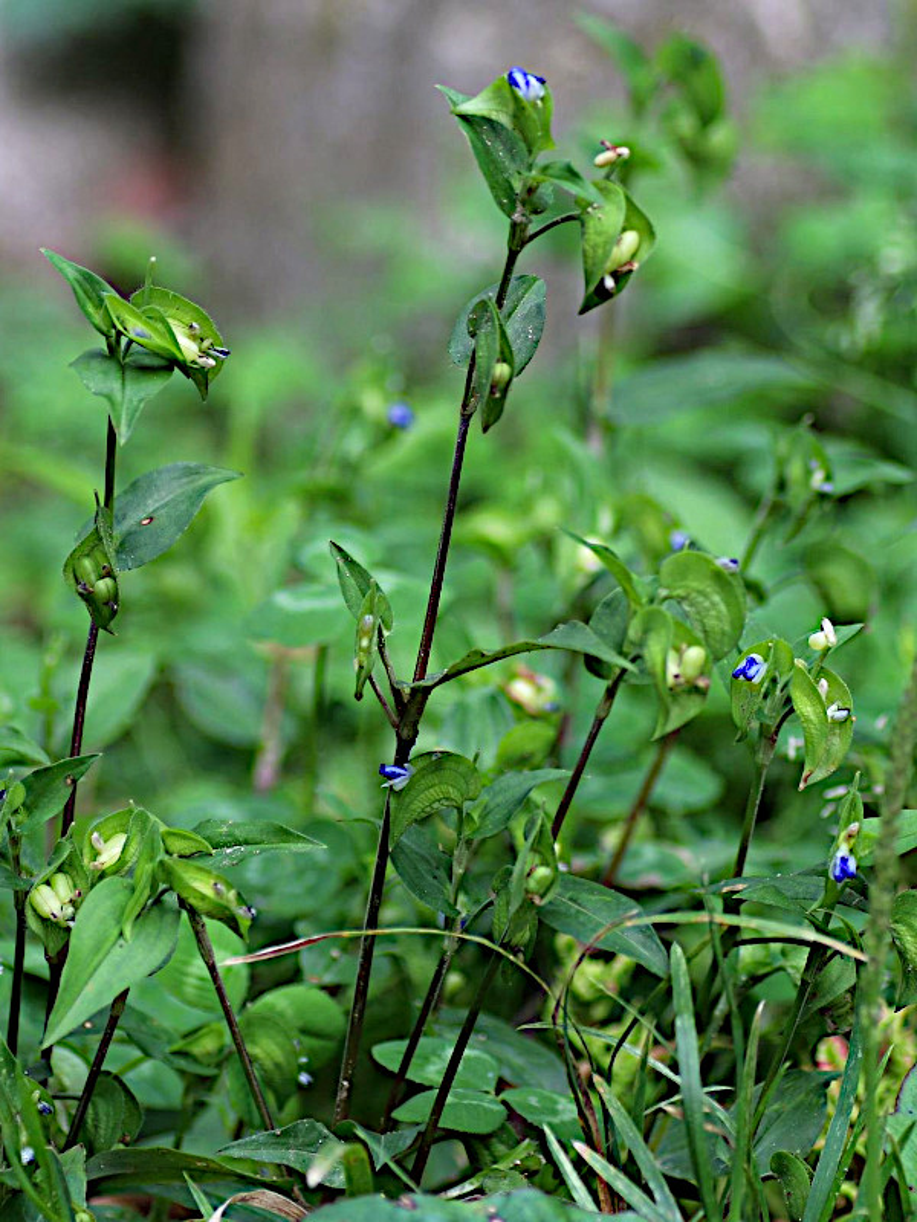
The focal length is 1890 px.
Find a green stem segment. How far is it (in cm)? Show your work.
Pixel: (414, 711)
Edges: (335, 1120), (512, 222)
Apparent size = √((512 - 335)² + (1120 - 222)²) = 915 px
Real size ≈ 17.1 cm
Depth = focal length · real size / apparent size = 1890 · 17.1 / 915 = 35.3 cm
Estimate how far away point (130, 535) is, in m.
0.36
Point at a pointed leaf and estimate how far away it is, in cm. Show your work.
Pixel: (161, 509)
Edges: (116, 552), (207, 466)
Apparent size = √((207 - 116)² + (552 - 466)²) = 125 px
Real size ≈ 2.3 cm
Depth = focal length · real size / apparent size = 1890 · 2.3 / 125 = 34.8 cm
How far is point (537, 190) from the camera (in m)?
0.34
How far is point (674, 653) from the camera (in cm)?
34.0
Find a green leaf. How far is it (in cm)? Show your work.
Pixel: (109, 953)
Edges: (43, 1047), (159, 903)
Apparent size = √((159 - 43)² + (1047 - 903)²) = 185 px
Real size ≈ 3.1 cm
Depth = focal length · real size / apparent size = 1890 · 3.1 / 185 = 31.7 cm
